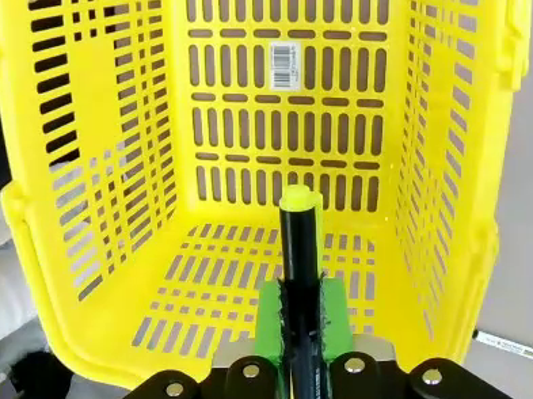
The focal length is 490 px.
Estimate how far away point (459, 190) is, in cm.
23.5
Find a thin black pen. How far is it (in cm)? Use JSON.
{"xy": [297, 225], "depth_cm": 13.3}
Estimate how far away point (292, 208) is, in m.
0.13
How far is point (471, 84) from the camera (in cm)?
21.7
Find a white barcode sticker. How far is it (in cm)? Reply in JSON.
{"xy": [286, 65], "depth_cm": 38.2}
